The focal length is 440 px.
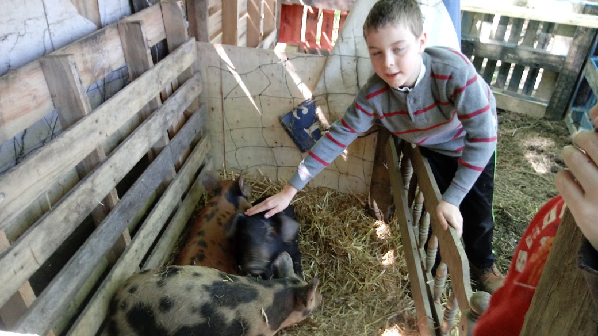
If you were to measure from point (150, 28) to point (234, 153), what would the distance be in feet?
4.98

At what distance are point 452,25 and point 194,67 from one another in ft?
6.61

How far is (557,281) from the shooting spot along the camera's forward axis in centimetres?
73

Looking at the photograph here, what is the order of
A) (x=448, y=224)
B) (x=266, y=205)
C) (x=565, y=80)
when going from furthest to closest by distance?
(x=565, y=80), (x=266, y=205), (x=448, y=224)

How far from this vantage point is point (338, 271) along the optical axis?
134 inches

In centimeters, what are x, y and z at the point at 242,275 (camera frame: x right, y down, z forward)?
(-38, 73, 302)

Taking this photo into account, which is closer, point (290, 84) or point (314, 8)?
point (290, 84)

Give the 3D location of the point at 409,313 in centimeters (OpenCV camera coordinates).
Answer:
(78, 102, 311)

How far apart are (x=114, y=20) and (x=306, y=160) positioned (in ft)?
4.82

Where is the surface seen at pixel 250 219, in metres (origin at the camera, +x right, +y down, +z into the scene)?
(-0.34, 0.36, 3.12)

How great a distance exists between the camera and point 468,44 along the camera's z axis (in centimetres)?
616

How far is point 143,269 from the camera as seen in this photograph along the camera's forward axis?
2.92m

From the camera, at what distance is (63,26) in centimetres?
235

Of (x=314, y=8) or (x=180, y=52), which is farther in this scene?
(x=314, y=8)

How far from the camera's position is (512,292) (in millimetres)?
1303

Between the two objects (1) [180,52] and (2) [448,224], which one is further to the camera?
(1) [180,52]

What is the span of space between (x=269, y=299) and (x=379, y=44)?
4.91 feet

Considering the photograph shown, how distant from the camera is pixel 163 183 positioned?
11.1 feet

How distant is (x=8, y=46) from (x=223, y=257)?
70.9 inches

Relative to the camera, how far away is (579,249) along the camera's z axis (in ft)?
2.05

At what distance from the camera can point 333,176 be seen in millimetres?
4066

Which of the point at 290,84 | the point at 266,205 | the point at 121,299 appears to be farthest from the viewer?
the point at 290,84

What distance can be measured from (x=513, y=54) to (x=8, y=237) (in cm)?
611
